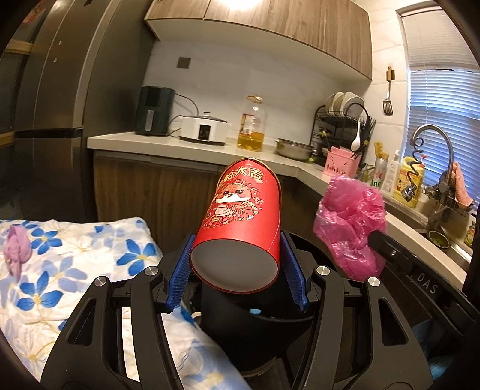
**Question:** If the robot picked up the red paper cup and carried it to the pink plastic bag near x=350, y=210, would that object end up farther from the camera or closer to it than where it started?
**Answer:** farther

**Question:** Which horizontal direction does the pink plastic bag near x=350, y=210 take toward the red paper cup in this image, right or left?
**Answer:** left

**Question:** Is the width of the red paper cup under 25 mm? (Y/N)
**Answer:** N

